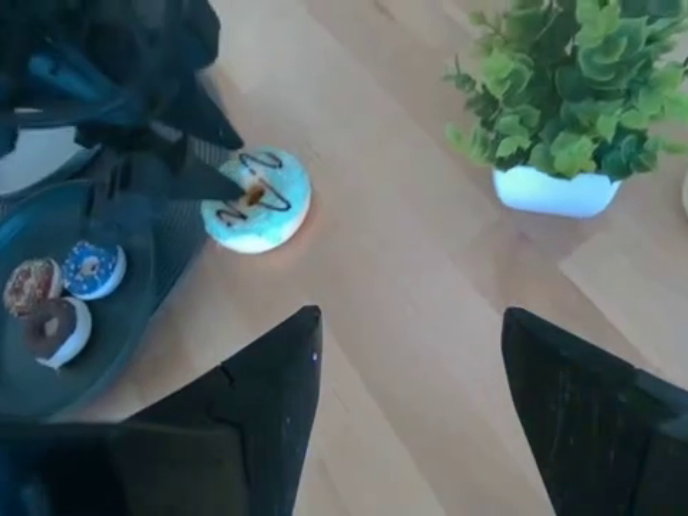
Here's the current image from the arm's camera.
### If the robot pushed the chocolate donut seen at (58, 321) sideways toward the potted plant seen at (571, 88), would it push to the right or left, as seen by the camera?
right

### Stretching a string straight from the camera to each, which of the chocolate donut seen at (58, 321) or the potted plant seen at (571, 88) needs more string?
the chocolate donut

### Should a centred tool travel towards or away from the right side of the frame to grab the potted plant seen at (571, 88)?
towards

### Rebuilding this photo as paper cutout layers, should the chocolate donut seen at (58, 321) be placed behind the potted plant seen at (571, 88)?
yes

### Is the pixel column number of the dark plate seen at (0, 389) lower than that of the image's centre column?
yes

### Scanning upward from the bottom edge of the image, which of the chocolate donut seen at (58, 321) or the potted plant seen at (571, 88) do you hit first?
the chocolate donut

